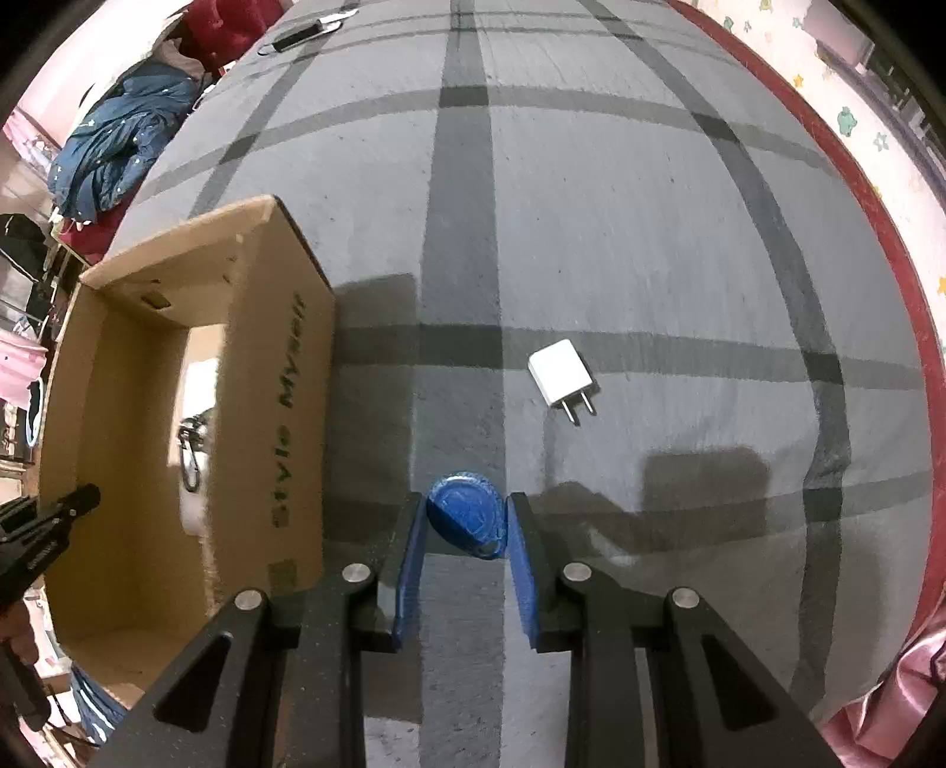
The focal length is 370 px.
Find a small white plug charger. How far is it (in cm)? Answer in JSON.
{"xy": [560, 374], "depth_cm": 20.5}
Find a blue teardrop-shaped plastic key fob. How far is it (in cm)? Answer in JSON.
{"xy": [467, 521], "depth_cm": 11.7}
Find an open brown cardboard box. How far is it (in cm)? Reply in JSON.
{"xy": [266, 378], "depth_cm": 16.0}
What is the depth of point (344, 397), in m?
0.231
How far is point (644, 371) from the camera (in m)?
0.216
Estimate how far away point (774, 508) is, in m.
0.185
